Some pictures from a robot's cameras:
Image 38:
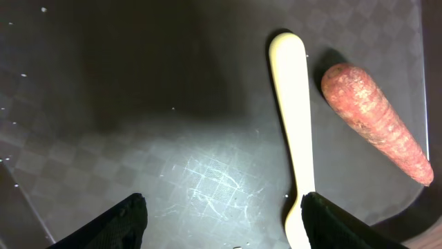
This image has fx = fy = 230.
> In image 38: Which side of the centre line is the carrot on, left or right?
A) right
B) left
A
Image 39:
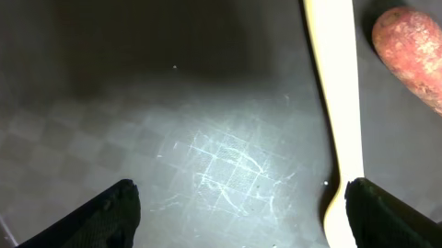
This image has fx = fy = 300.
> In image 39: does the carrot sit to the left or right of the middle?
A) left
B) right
B
